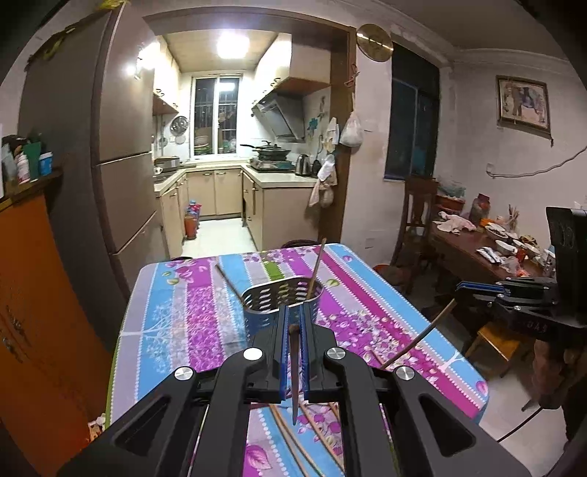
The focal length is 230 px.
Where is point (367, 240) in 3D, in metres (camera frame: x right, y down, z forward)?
(0.655, -0.083, 1.920)

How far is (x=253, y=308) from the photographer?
1.379ft

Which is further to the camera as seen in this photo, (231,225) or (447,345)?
(231,225)

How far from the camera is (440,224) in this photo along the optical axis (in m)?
1.186

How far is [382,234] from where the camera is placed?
1.961m

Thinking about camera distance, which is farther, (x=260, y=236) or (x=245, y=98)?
(x=245, y=98)

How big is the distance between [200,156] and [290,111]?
5.932 feet

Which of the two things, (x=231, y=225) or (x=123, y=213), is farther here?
(x=231, y=225)

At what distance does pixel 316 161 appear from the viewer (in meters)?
1.944

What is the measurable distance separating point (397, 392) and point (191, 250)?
255.1 cm

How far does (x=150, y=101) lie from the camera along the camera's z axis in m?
0.837

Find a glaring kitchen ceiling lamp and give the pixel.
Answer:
[230,44]

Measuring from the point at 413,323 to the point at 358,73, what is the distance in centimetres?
163.7

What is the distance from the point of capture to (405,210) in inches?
74.31

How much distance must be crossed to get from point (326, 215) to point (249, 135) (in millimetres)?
2205

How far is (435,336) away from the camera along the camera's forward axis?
0.466 m

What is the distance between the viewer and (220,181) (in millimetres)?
2929

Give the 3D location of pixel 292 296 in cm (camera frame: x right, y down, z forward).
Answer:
(-0.1, 9.5, 45.5)
